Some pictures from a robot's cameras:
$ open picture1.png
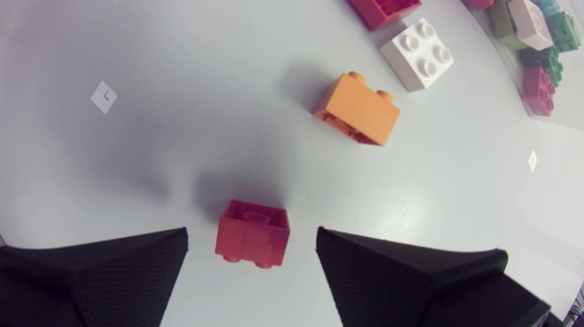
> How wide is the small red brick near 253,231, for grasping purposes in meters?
0.031
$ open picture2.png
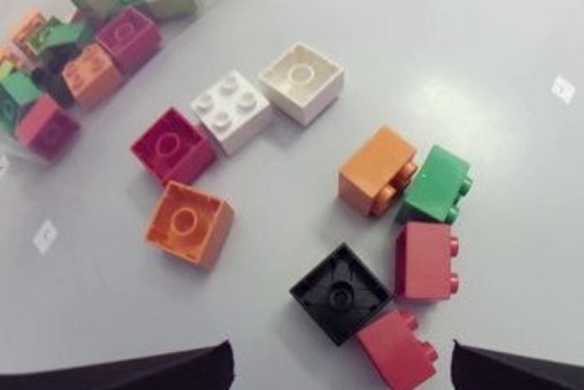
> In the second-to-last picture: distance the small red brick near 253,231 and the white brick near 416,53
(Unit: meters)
0.123
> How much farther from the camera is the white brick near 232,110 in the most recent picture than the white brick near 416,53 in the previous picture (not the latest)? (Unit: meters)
0.078
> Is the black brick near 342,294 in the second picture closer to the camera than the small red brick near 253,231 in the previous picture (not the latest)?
No
